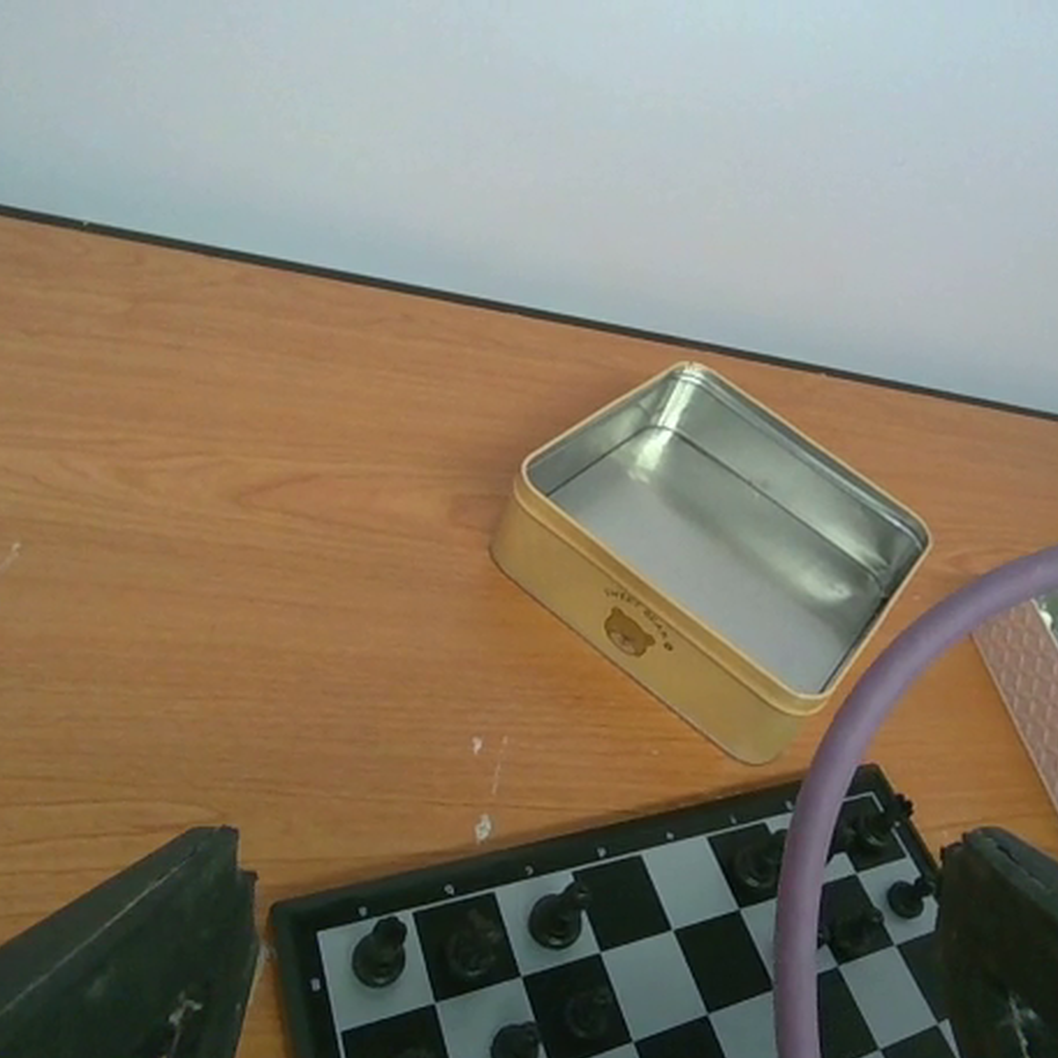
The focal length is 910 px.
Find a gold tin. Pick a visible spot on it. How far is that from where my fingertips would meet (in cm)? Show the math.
Where the fingertips would meet: at (598, 889), depth: about 9.5 cm
Gold tin: at (681, 526), depth: about 52.9 cm
Forward = object depth - fingertip depth = 52.9 - 9.5 = 43.4 cm
Right of the fingertips: about 5.5 cm
Down from the fingertips: about -5.3 cm
Straight-line distance = sqrt(forward^2 + right^2 + down^2) = sqrt(43.4^2 + 5.5^2 + (-5.3)^2) = 44.1 cm
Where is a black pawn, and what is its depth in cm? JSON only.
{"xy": [378, 959], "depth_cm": 29.2}
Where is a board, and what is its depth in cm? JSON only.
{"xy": [677, 936], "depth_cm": 34.4}
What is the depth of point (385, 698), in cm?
39.3
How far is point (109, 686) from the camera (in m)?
0.356
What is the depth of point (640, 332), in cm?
70.2
